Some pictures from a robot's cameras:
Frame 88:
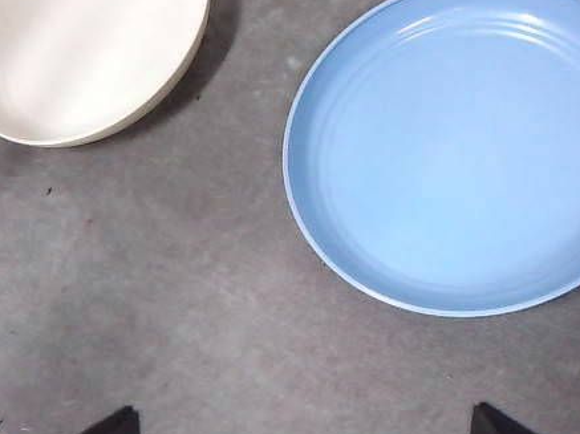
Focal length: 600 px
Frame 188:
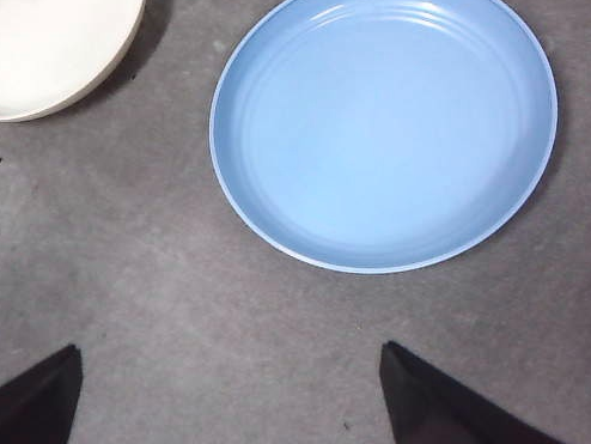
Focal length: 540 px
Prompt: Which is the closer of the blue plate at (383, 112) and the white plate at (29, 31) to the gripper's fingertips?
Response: blue plate

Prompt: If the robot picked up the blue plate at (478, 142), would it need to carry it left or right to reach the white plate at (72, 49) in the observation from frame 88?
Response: left

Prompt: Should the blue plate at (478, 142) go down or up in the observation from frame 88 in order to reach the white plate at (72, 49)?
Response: up

